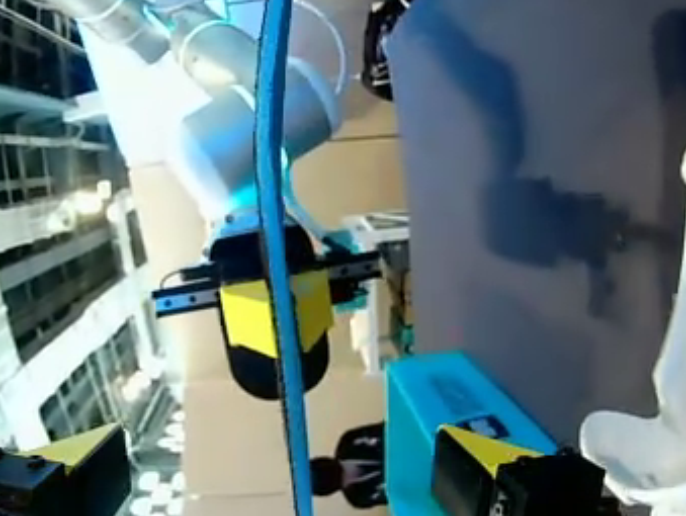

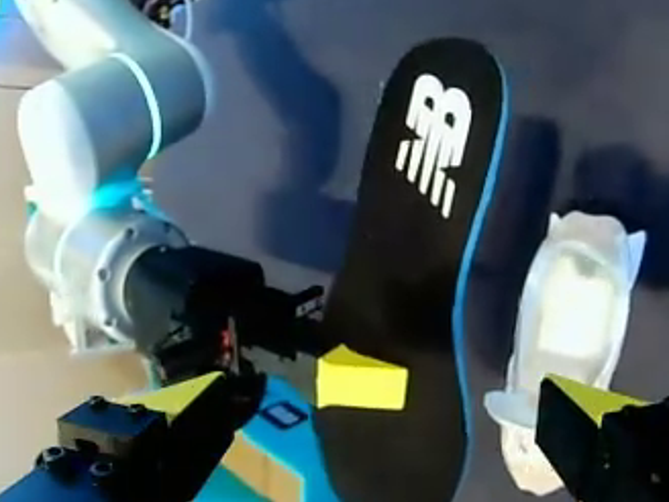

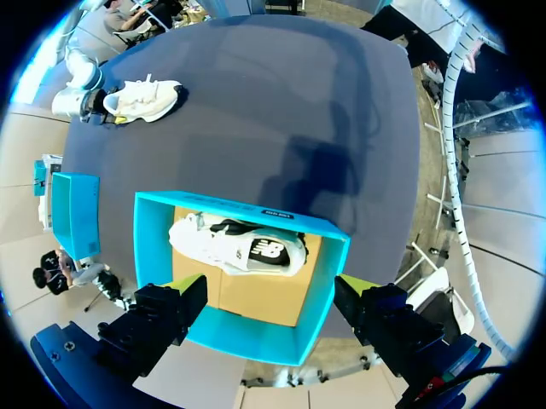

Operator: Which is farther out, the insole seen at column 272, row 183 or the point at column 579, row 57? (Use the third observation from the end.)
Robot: The point at column 579, row 57
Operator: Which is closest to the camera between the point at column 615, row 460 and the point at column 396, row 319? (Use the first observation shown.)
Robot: The point at column 615, row 460
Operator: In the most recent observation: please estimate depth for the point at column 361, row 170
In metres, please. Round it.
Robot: Approximately 0.4 m
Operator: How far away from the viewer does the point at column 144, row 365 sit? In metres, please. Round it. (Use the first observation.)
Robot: Approximately 6.7 m
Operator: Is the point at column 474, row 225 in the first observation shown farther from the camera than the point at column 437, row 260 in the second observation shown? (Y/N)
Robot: Y
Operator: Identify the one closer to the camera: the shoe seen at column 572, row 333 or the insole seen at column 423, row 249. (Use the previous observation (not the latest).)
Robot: The insole
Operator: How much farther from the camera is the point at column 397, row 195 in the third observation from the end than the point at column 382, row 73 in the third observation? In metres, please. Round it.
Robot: 2.1 m
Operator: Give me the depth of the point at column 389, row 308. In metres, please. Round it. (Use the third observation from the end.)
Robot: Approximately 2.3 m
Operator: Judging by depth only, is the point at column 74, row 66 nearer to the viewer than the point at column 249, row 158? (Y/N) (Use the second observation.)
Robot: Y
